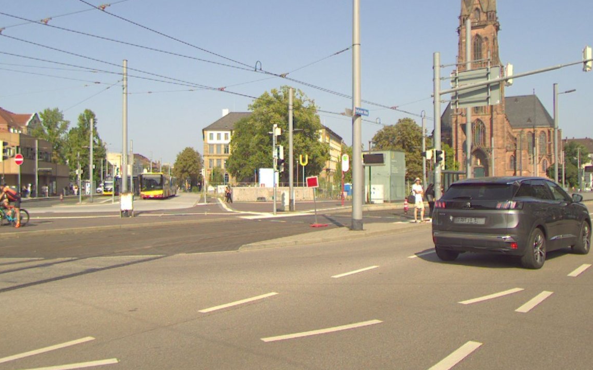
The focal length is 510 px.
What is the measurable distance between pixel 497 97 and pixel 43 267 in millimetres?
18156

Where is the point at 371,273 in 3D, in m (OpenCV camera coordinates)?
(1.29, 1.49, 9.04)

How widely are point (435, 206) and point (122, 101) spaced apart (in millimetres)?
19967

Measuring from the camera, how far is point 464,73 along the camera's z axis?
21983mm

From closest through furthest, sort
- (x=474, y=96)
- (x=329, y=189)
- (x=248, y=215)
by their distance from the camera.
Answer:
1. (x=474, y=96)
2. (x=248, y=215)
3. (x=329, y=189)

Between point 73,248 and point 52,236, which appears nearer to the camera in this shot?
point 73,248

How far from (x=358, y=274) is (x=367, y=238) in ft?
18.9

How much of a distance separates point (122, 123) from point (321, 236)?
14.8 meters

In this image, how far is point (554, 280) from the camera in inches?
329

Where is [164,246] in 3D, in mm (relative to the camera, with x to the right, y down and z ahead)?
(-3459, 1550, 13036)

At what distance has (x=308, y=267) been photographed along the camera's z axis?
9.75 metres

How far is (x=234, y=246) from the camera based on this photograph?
13291 millimetres

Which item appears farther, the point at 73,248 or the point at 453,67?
the point at 453,67

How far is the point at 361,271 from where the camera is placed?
9.18 meters

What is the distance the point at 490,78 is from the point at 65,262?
17544 millimetres

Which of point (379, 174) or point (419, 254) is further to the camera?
point (379, 174)

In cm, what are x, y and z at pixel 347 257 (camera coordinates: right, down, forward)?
(107, 149, 1114)

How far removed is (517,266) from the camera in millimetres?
8862

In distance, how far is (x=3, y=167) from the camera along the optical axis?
57181 mm

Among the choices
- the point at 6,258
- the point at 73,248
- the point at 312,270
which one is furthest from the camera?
the point at 73,248

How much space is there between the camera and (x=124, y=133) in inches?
996

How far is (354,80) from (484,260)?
8208 millimetres

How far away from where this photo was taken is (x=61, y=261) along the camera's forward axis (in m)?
10.5
